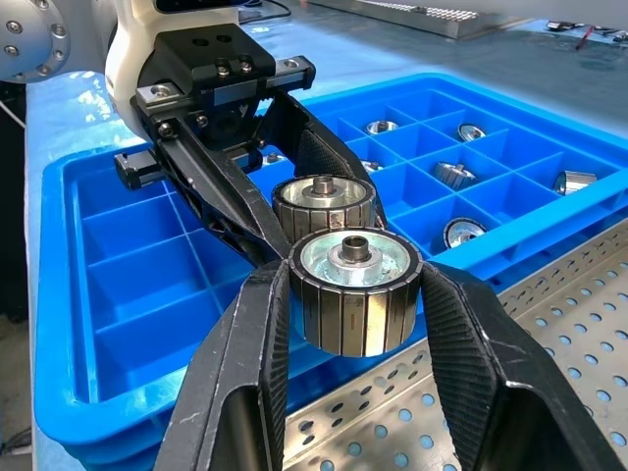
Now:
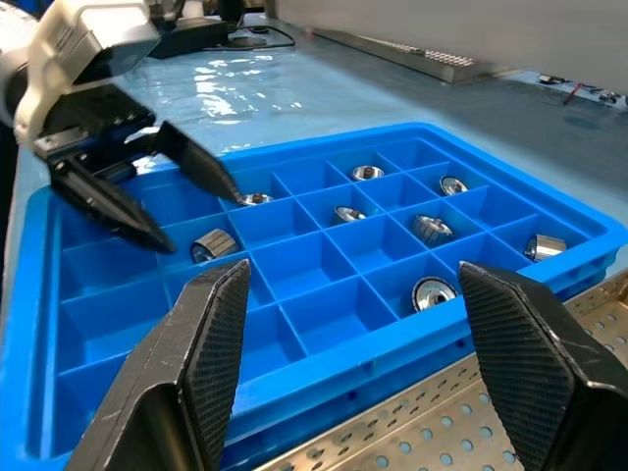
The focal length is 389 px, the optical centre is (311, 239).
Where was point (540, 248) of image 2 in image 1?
[569, 184]
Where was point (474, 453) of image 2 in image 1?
hidden
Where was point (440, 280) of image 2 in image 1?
[469, 220]
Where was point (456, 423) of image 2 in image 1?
hidden
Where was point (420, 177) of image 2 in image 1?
[437, 126]
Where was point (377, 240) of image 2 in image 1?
[400, 188]
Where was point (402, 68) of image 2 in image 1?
[404, 28]
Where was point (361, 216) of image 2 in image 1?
[380, 167]
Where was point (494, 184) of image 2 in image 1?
[515, 127]
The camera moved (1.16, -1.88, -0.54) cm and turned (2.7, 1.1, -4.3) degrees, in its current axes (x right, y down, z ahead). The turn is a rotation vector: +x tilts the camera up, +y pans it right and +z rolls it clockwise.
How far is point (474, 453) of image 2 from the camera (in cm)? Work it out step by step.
In image 1: hidden, so can't triangulate
Estimated depth: about 20.0 cm
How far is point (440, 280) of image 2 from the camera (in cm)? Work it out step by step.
In image 1: (469, 220)
Lens distortion: small
Without the rotation = (469, 220) rotated by (-2.7, -1.1, 4.3) degrees = (461, 250)
Parallax in y = 250 - 280 = -30 px
Pixels from centre = 250 - 239 = 11 px
Depth = (focal length * move down - pixels from centre * move ahead) / parallax = (389 * (-1.88) - 11 * (-0.54)) / (-30) = (-731.32 - (-5.94)) / (-30) = -725.38 / (-30) = 24.2 cm
